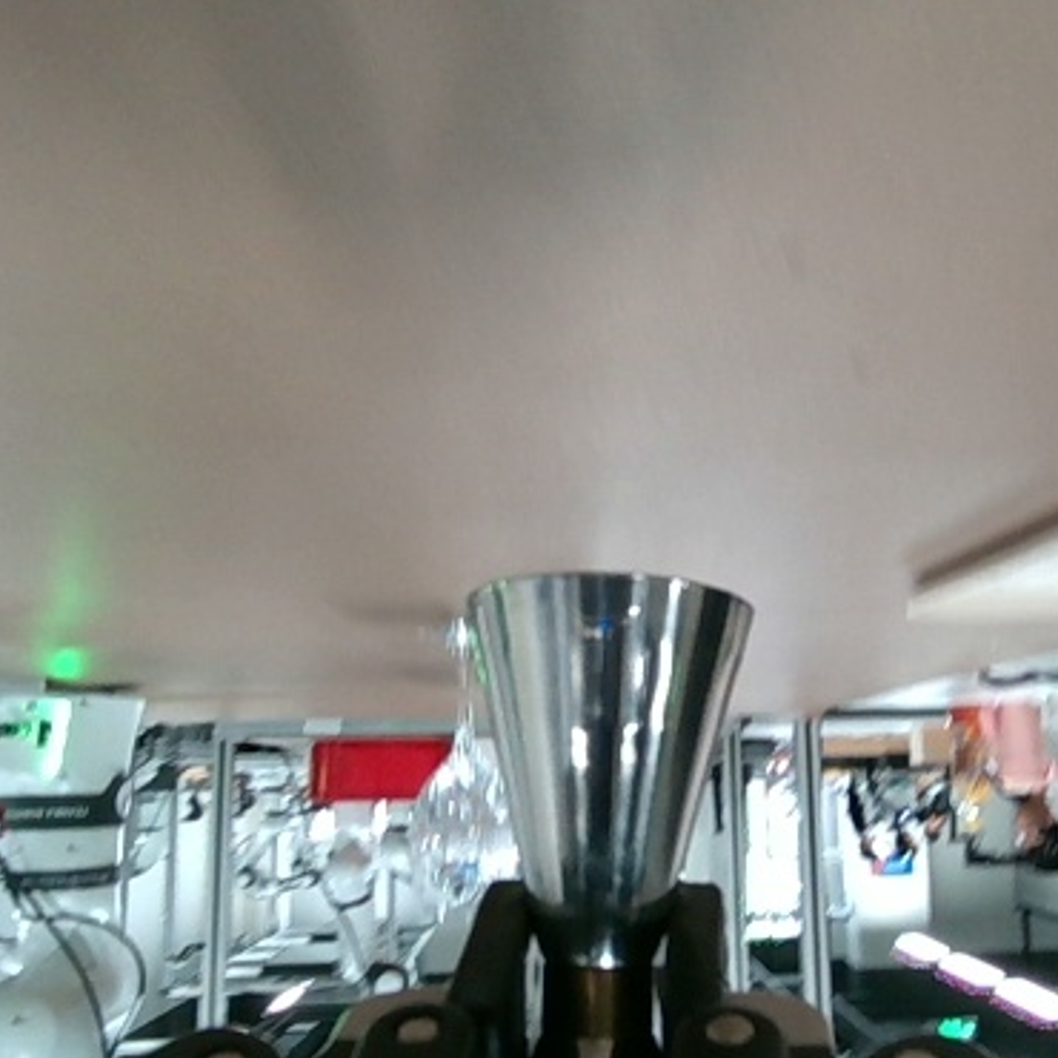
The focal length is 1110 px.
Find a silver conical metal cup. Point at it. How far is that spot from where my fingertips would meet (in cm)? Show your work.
Where the fingertips would meet: pixel (600, 989), depth ≈ 16.4 cm
Silver conical metal cup: pixel (607, 664), depth ≈ 13.8 cm
Ahead = object depth − fingertip depth = 13.8 − 16.4 = -2.6 cm
Right of the fingertips ≈ 0.3 cm
Down from the fingertips ≈ -5.0 cm
Distance = √(ahead² + right² + down²) = √((-2.6)² + 0.3² + (-5.0)²) = 5.6 cm
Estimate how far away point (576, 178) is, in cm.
19.6
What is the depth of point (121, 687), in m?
1.182
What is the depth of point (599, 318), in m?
0.256
